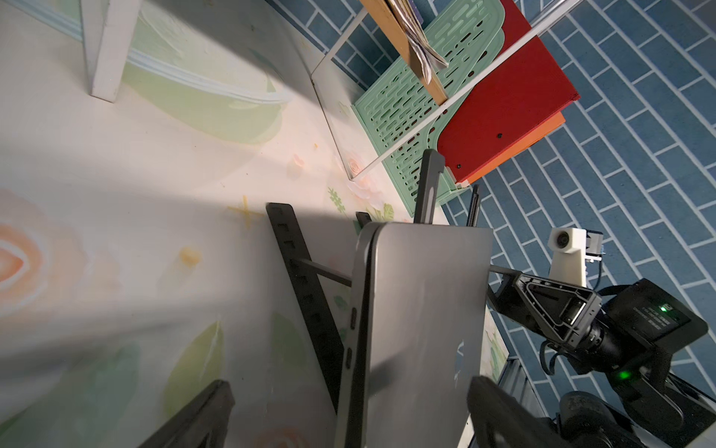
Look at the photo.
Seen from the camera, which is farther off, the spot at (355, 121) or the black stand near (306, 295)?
the spot at (355, 121)

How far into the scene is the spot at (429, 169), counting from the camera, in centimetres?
15 cm

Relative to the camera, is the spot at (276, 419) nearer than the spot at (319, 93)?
yes

